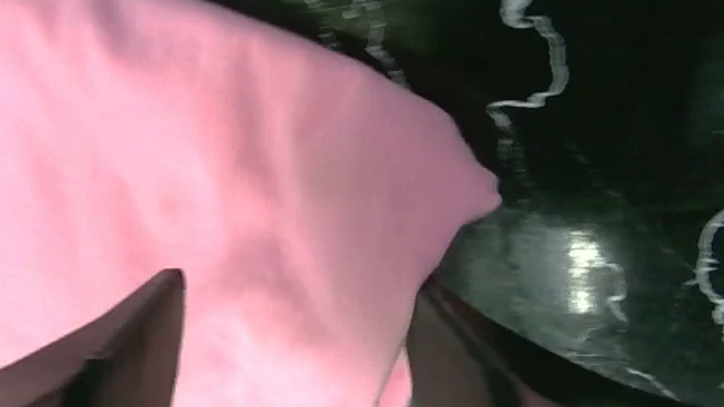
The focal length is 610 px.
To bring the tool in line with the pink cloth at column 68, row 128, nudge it left.
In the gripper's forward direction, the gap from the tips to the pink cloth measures 5.7 cm.
